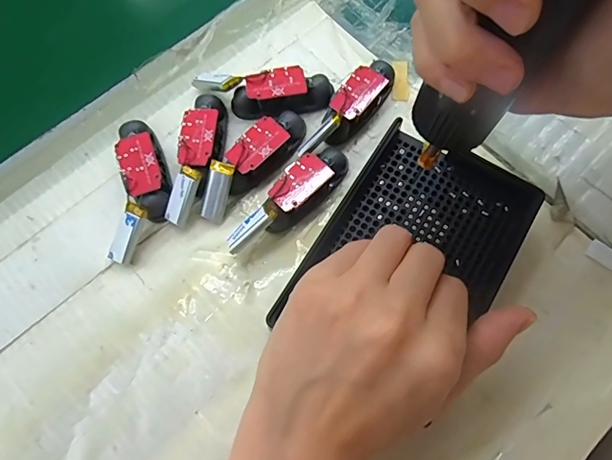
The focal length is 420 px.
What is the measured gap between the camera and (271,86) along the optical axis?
0.257 m

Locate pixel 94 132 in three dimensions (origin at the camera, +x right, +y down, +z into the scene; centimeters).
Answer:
(-13.3, -6.1, 26.7)

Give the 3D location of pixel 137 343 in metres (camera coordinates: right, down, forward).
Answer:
(-0.091, 0.061, 0.229)

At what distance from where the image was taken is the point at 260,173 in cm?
25.6

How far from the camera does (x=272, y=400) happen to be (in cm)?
16.5

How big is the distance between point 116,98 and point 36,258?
0.369ft

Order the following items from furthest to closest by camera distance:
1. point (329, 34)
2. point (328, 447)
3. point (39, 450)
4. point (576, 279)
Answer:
point (329, 34) → point (576, 279) → point (39, 450) → point (328, 447)

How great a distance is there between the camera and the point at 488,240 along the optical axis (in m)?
0.230

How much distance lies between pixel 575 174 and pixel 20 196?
32.8 cm

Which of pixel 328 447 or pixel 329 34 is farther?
pixel 329 34

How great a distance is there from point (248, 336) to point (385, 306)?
0.356 feet

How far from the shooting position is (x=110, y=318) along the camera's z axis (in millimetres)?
233

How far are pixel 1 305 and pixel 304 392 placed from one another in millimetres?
188

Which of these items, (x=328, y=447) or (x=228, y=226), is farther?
(x=228, y=226)

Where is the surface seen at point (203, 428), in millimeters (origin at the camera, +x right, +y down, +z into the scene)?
(-52, 102, 217)

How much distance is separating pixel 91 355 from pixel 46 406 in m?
0.032

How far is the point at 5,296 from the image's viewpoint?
23.8cm

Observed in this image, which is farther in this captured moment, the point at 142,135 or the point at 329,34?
the point at 329,34

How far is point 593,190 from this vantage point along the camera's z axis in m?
0.246

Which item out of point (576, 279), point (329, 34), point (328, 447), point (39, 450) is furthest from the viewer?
point (329, 34)

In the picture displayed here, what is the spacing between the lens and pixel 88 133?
0.267 m

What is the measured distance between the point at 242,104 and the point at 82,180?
0.355 ft

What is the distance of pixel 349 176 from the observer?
260mm
